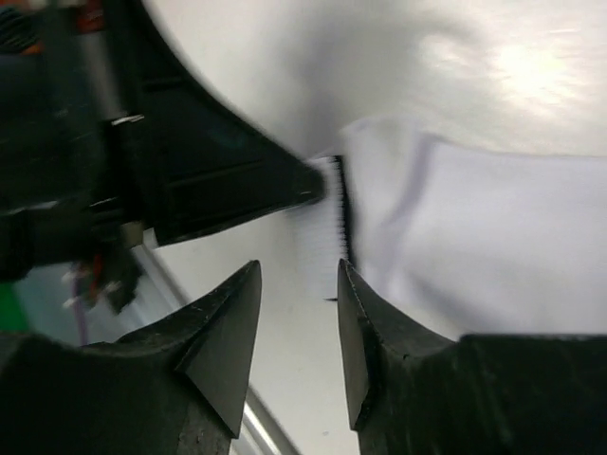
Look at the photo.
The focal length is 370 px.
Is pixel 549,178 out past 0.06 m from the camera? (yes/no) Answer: yes
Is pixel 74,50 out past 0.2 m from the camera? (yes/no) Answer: no
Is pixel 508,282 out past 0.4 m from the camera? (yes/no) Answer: no
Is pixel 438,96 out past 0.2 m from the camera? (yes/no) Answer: no
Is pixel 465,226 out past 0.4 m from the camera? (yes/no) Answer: no
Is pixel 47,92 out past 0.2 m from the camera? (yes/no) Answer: no
